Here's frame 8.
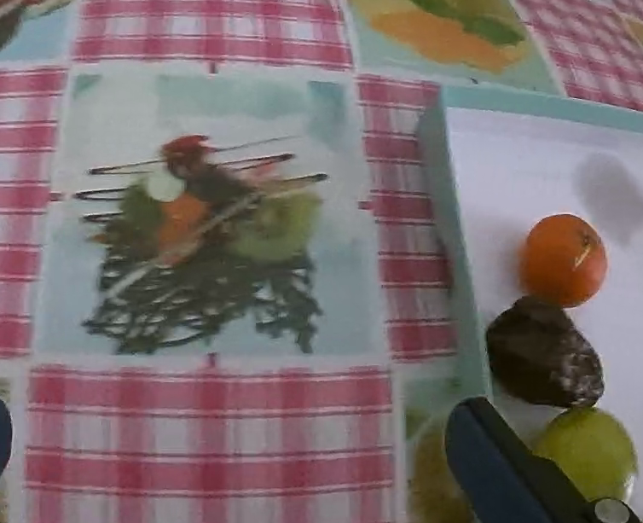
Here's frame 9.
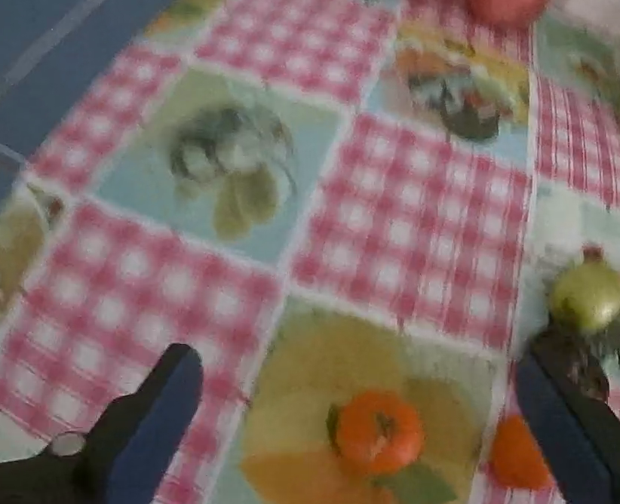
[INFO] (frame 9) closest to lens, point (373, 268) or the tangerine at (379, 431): the tangerine at (379, 431)
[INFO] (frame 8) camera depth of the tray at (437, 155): 19.2 cm
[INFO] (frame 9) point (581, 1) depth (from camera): 37.1 cm
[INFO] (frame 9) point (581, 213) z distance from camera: 26.6 cm
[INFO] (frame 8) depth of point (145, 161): 18.6 cm
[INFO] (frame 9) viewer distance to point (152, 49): 29.4 cm
